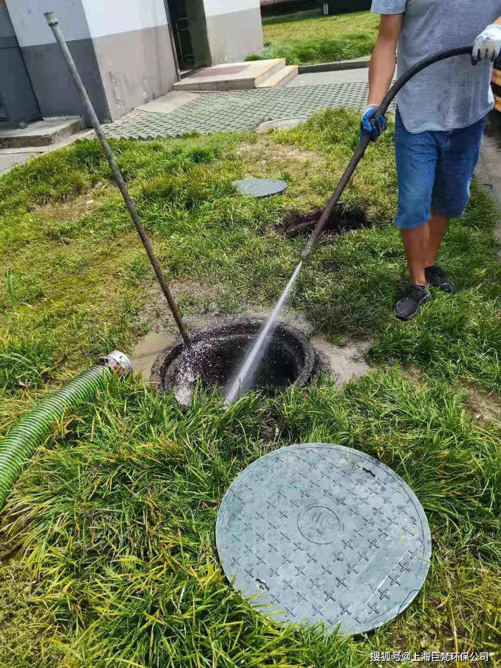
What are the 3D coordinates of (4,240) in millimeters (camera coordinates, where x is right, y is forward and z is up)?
(-2350, 4512, 888)

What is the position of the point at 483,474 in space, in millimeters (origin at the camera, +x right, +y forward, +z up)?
(995, 2021, -600)

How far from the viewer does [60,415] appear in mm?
2434

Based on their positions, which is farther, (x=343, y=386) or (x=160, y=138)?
(x=160, y=138)

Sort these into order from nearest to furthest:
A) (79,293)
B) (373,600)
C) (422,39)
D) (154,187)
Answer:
1. (373,600)
2. (422,39)
3. (79,293)
4. (154,187)

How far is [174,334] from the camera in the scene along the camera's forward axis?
10.6ft

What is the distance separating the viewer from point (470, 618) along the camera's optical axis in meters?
1.66

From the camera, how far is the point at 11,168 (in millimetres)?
6488

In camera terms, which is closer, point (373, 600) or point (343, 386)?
point (373, 600)

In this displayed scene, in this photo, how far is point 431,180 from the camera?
271 centimetres

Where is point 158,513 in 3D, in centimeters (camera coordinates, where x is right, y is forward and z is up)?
(-39, 200, -76)

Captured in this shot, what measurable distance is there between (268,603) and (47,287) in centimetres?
306

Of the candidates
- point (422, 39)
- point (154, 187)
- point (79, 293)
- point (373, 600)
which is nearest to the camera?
point (373, 600)

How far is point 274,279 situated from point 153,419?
5.16 ft

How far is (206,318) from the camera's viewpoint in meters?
3.31

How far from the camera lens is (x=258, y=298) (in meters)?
3.42

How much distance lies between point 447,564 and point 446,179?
211 cm

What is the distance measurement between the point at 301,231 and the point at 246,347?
5.45 ft

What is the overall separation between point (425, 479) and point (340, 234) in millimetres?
2600

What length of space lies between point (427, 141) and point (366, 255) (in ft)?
3.83

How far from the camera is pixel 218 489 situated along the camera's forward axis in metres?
2.12

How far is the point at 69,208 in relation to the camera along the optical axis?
203 inches

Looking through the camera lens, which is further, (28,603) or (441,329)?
(441,329)
